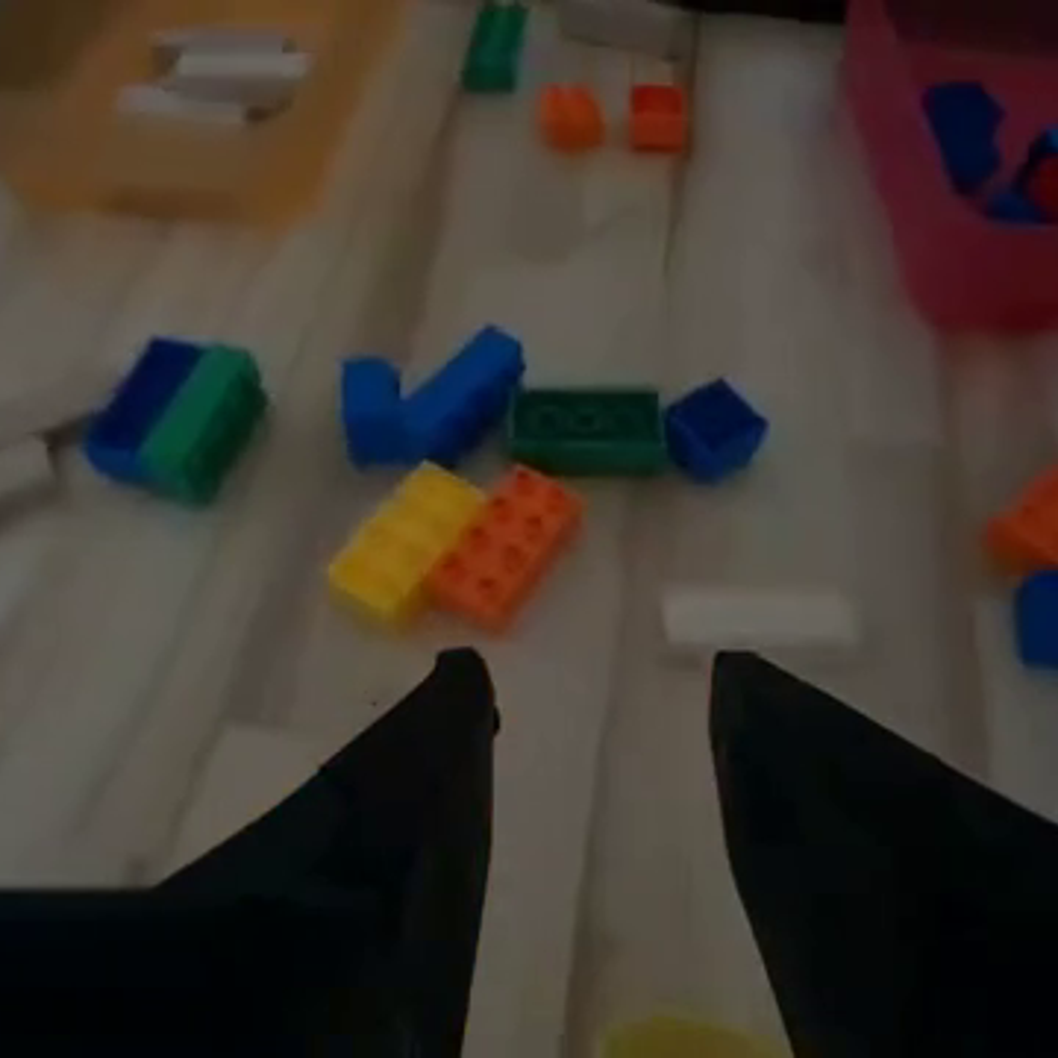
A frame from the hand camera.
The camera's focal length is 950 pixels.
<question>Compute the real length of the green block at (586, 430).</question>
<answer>64 mm</answer>
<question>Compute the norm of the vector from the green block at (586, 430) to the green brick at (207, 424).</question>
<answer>153 mm</answer>
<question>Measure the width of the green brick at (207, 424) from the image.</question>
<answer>33 mm</answer>
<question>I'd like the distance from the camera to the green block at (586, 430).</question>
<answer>394 mm</answer>
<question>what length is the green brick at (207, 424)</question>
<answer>67 mm</answer>
